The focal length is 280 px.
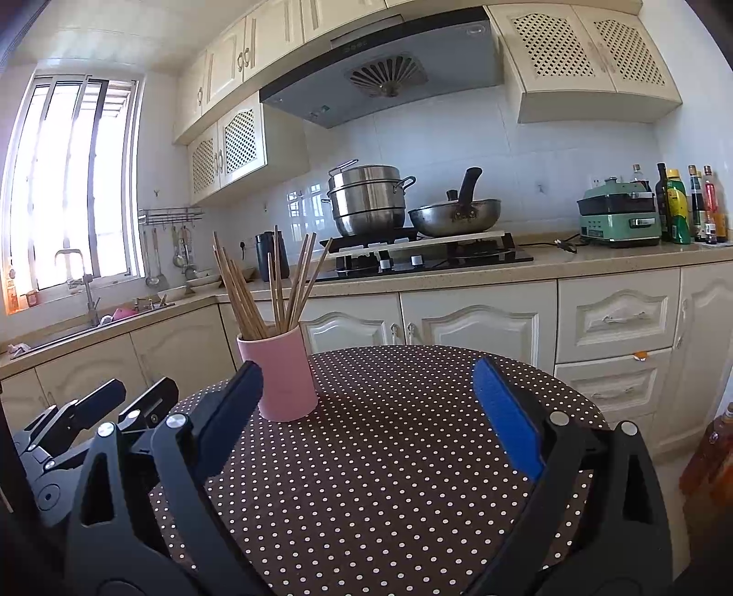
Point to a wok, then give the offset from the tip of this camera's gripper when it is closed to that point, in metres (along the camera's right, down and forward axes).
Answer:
(454, 215), offset (0.250, -0.233, 0.659)

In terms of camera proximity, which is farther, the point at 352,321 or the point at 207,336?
the point at 207,336

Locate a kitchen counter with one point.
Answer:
(596, 261)

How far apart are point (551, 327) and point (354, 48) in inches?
40.52

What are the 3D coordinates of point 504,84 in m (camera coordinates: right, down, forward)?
(0.604, -0.881, 0.921)

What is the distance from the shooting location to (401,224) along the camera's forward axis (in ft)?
3.343

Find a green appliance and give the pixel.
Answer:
(618, 215)

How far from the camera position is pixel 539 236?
1036mm

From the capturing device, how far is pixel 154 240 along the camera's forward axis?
4.218 ft

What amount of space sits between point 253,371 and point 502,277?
63.2 centimetres

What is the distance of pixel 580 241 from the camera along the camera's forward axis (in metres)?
0.839

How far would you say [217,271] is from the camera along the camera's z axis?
155.1 centimetres

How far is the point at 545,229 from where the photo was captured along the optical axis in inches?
40.35

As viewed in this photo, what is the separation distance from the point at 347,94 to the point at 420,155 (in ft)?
1.432

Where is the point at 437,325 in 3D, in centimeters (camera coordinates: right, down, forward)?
(17.9, 11.2, 71.8)

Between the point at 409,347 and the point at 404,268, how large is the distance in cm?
38.5

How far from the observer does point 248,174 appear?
1249 millimetres

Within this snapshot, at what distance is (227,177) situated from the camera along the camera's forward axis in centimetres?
131.2

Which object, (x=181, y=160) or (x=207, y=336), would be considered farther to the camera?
(x=181, y=160)

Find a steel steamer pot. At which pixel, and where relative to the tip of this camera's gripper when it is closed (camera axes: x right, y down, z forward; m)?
(366,197), offset (-0.007, -0.330, 0.822)
